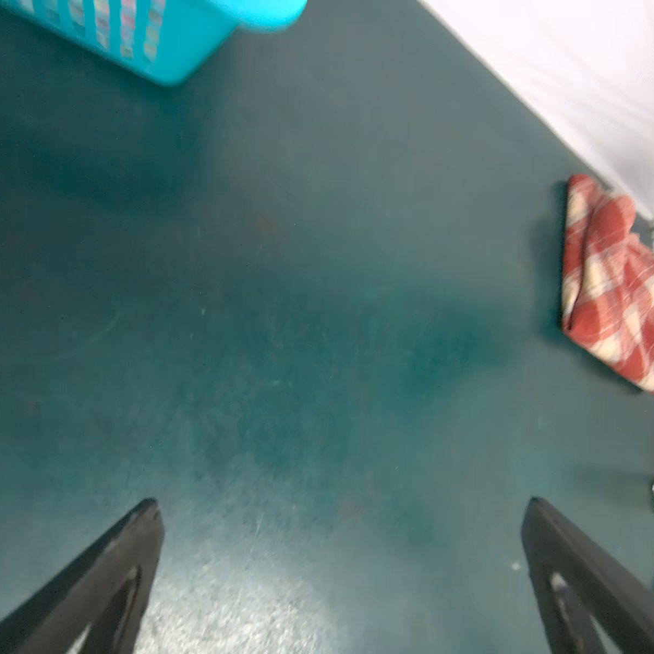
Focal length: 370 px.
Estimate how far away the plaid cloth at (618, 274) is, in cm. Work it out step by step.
True span ≈ 20.2 cm
Edges: (615, 370), (621, 195)
Span in the image = sqrt((621 - 615)^2 + (370 - 195)^2) = 175 px
Distance = focal length * true span / span in the image = 370 * 20.2 / 175 = 42.7 cm
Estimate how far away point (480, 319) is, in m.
0.359
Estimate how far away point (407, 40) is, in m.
0.364
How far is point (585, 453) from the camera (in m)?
0.428
